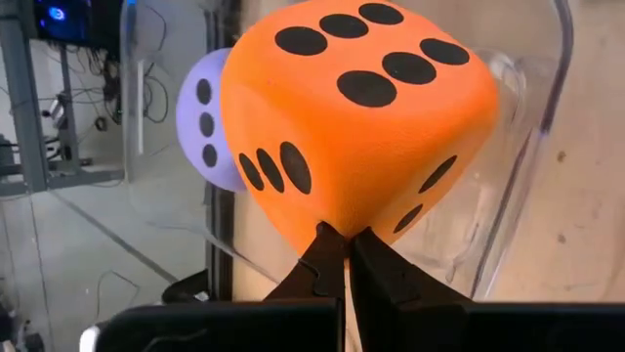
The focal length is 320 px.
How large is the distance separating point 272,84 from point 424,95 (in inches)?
1.63

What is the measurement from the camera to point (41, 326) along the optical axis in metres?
4.31

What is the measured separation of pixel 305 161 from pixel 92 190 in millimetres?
3381

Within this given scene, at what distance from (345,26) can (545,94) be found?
13.4cm

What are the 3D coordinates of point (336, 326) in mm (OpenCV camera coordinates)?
(2, 16, 35)

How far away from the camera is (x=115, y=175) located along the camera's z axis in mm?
2486

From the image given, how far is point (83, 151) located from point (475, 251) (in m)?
3.28

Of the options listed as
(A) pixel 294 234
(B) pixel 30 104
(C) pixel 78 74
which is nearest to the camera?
(A) pixel 294 234

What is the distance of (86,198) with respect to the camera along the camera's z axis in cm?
291.3

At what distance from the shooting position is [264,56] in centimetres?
9.1

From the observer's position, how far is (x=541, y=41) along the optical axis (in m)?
0.17

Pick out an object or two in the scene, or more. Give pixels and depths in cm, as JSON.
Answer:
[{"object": "orange dotted foam die", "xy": [356, 116], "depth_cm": 7.9}]

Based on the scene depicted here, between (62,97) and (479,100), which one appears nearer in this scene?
(479,100)

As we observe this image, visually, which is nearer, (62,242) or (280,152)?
(280,152)

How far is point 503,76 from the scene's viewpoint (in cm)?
18.0

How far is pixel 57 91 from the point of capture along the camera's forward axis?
257.7 centimetres

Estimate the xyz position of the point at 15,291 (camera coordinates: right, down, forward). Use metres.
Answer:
(-3.790, 1.420, 3.962)

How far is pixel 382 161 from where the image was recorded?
0.08 m
